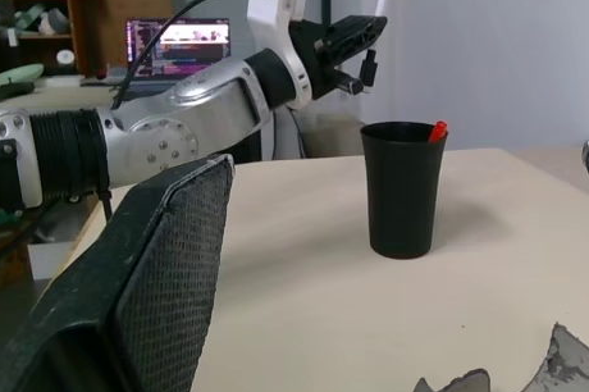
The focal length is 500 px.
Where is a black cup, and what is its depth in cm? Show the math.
Location: (395, 185)
Endpoints: (368, 190), (435, 190)
Size in pixels = 435 - 368 = 67 px
Real size ≈ 6.3 cm
Distance = focal length × real size / size in pixels = 500 × 6.3 / 67 = 47.0 cm
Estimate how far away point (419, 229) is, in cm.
46.4
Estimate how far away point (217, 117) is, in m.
0.377
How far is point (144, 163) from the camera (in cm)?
35.1
